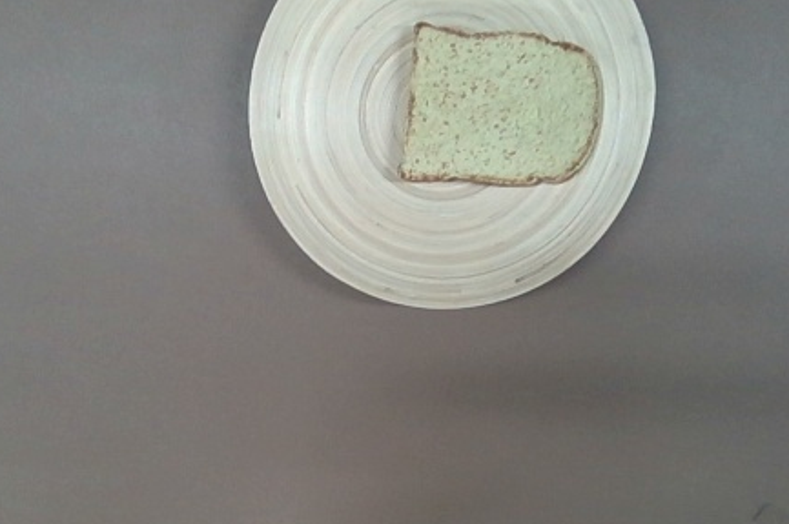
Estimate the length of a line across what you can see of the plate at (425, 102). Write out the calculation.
True size: about 30.3 cm
Endpoints: (250, 102), (653, 102)
Apparent size = 653 - 250 = 403 px
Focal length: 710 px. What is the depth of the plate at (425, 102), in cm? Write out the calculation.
Depth = focal length * true size / apparent size = 710 * 30.3 / 403 = 53.4 cm
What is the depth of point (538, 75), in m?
0.524
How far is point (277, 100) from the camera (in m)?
0.549
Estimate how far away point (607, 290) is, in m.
0.595
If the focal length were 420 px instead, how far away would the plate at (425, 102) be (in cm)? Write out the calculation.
Depth = focal length * true size / apparent size = 420 * 30.3 / 403 = 31.6 cm
